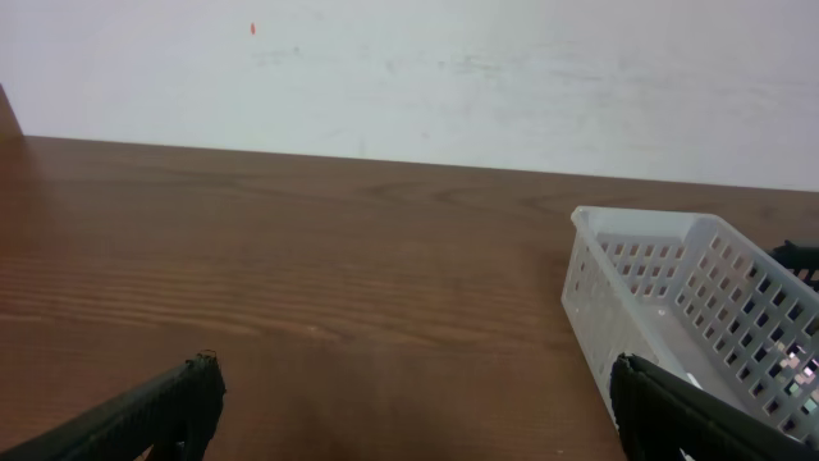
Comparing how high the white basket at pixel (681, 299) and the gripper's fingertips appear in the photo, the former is higher.
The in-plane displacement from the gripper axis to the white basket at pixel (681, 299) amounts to 23.6cm right and 14.1cm down.
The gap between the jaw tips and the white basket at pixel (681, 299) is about 35.8cm.
